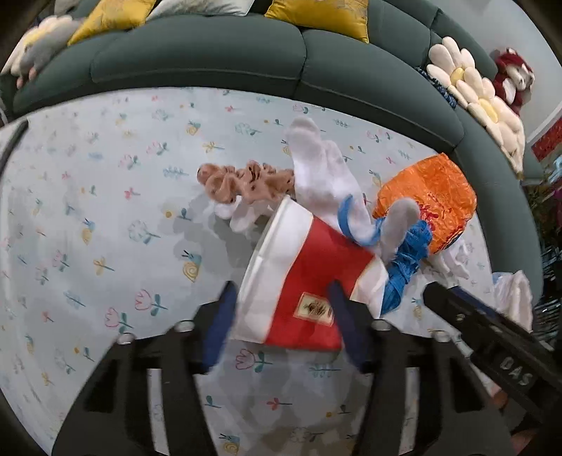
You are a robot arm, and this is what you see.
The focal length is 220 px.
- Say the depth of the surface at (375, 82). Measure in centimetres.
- I'd estimate 50.2 cm.
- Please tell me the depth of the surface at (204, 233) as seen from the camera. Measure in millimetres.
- About 149 mm.
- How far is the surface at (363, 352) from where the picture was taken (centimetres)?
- About 6.5 cm from the camera.
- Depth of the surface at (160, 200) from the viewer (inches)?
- Depth: 5.9 in.
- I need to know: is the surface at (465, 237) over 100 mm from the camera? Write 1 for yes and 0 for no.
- 1
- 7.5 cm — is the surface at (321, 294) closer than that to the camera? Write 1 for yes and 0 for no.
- 0
